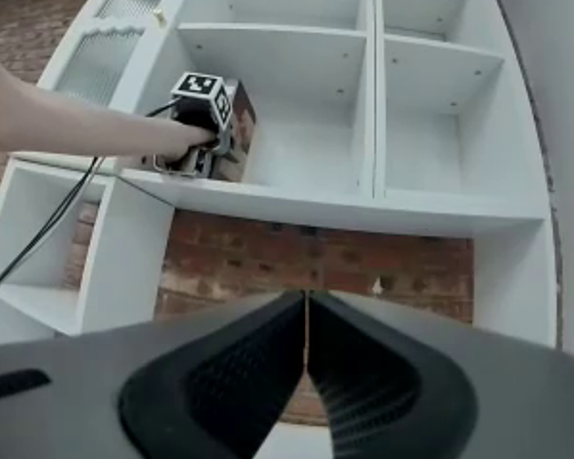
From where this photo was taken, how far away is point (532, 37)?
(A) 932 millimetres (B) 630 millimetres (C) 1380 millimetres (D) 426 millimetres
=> B
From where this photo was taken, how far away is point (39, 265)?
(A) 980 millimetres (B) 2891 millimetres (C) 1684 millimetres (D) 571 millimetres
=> D
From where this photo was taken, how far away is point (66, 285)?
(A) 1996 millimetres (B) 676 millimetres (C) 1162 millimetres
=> B
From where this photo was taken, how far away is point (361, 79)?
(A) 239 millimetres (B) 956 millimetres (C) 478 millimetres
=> C
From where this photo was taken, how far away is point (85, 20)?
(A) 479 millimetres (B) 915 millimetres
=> A
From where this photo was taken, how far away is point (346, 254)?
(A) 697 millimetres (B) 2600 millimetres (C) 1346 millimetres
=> A
